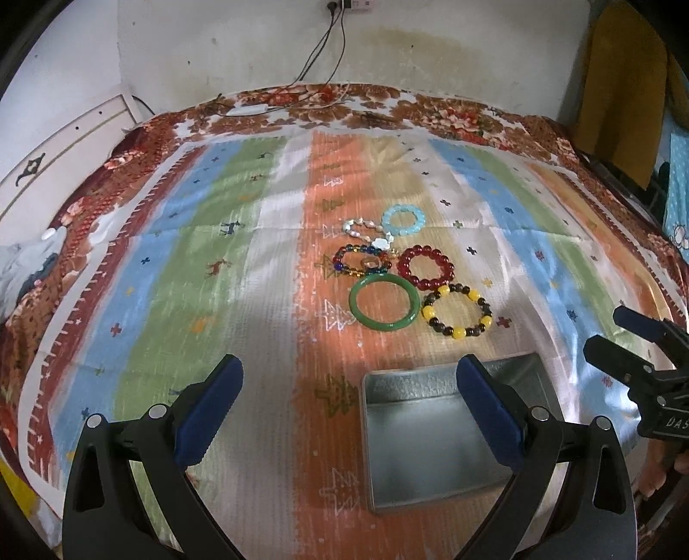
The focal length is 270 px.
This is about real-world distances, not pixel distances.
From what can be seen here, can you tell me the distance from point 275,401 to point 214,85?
1127 millimetres

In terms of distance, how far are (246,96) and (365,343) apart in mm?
1000

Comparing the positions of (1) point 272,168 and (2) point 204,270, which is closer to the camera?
(2) point 204,270

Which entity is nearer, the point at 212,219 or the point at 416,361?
the point at 416,361

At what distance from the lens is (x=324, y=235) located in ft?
1.118

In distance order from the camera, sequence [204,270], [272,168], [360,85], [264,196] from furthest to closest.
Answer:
1. [360,85]
2. [272,168]
3. [264,196]
4. [204,270]

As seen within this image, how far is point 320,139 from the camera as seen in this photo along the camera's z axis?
22.14 inches

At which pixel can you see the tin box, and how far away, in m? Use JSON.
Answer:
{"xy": [435, 440], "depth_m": 0.180}

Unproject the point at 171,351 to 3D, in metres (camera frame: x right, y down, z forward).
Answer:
(-0.178, 0.067, 0.215)

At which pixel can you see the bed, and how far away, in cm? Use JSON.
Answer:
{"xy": [172, 276], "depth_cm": 27.9}

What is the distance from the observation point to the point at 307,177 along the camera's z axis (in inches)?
17.43

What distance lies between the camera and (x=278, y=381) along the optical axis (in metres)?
0.207

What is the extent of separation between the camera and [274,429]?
0.179 metres

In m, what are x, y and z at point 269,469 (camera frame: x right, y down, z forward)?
(-0.060, 0.139, 0.156)

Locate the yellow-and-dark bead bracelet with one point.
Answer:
(457,311)

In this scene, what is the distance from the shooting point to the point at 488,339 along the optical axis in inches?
9.72

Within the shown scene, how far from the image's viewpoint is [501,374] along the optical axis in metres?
0.177

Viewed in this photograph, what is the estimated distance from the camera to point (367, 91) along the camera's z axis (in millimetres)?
777

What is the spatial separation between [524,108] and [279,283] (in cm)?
132.8

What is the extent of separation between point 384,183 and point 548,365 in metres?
0.381
